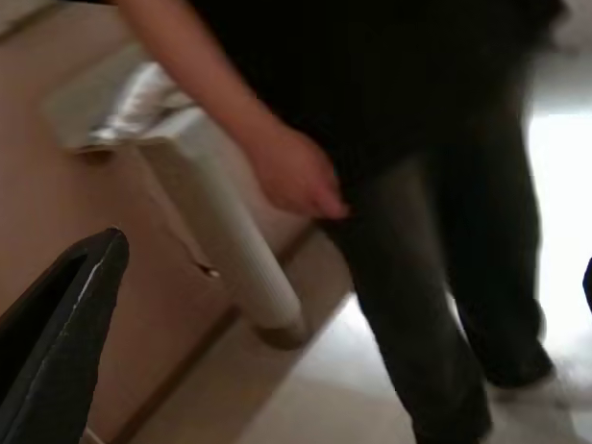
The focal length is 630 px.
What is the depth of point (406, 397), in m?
1.130
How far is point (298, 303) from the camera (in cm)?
204.4
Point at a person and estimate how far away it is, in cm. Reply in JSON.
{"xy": [400, 123], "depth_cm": 77.9}
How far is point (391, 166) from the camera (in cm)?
81.0
